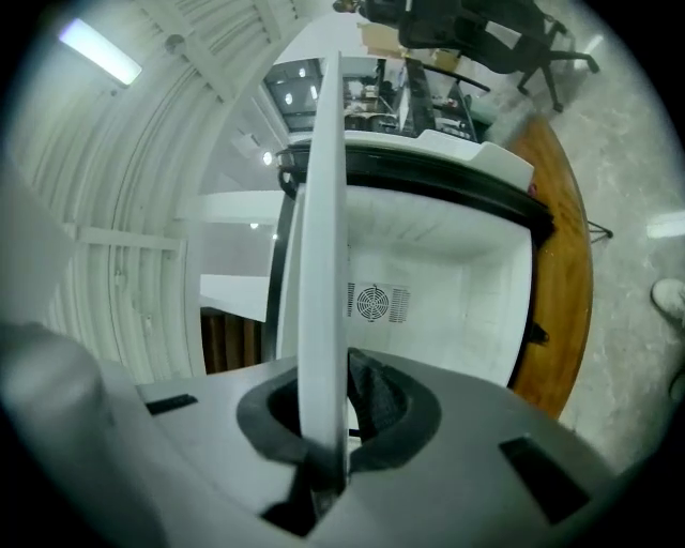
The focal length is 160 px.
Along the camera's viewing axis, the surface at x=368, y=279 is 422 millimeters out.
Measured in 3D, the distance from the surface at x=444, y=278 to the surface at x=379, y=304 is 198 millimeters.
The surface at x=368, y=279 lies at a distance from the surface at x=256, y=315 of about 1291 millimeters.
The surface at x=444, y=278 lies at roughly 404 millimeters from the camera.
The distance between the lens and the surface at x=256, y=315 is 1329 millimeters.
The distance of the surface at x=437, y=257 from the surface at x=250, y=349 is about 2580 millimeters.
The scene depth at the surface at x=379, y=304 is 418 millimeters.
Looking at the surface at x=437, y=257 and the surface at x=250, y=349, the one further back is the surface at x=250, y=349.
